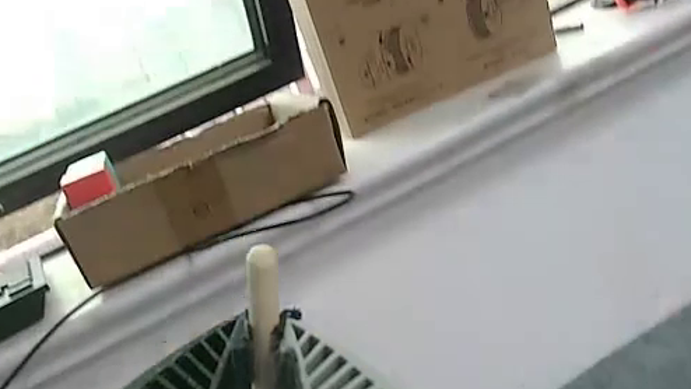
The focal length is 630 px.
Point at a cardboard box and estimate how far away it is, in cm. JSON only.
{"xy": [189, 189], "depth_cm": 38.7}
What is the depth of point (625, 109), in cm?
52.0
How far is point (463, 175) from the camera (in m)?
0.480
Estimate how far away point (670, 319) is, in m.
0.590
